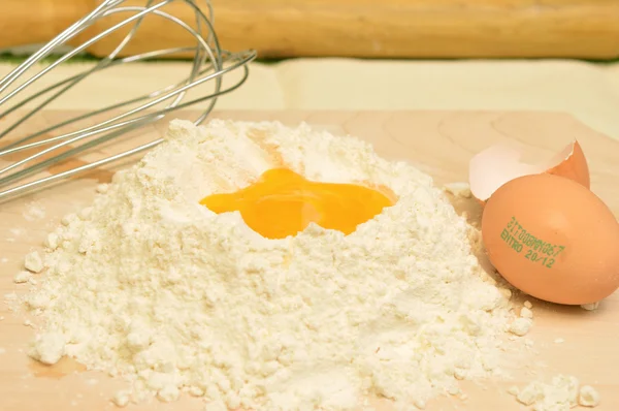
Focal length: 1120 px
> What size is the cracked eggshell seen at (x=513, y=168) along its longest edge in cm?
4.9 centimeters
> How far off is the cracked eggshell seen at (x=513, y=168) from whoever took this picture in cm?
47.2 centimeters
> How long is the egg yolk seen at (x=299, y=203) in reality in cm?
7.1 centimeters
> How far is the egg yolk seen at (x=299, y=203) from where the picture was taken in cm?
40.8 centimeters
